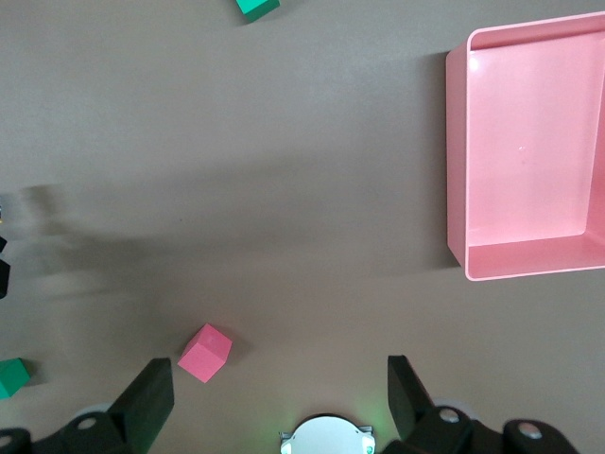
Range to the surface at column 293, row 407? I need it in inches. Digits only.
28.2
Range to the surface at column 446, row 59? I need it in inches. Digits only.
20.2
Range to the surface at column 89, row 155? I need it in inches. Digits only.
22.5
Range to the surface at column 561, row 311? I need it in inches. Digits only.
25.2
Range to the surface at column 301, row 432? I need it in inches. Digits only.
27.9
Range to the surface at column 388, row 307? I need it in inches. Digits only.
25.4
